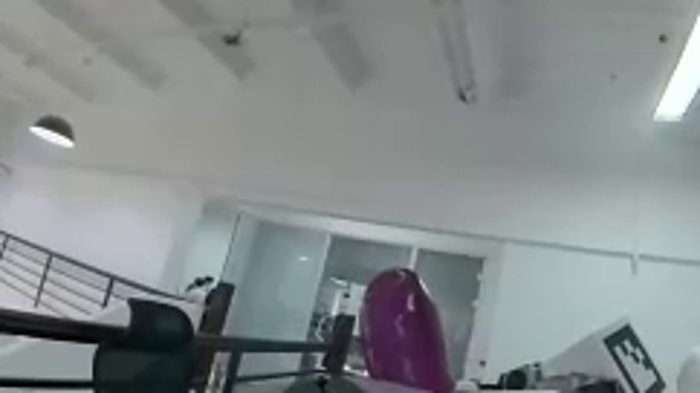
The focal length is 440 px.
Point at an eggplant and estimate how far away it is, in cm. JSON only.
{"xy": [409, 327], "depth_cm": 21.9}
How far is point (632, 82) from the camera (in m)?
3.24
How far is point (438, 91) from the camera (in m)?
4.34
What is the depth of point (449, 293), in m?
5.10
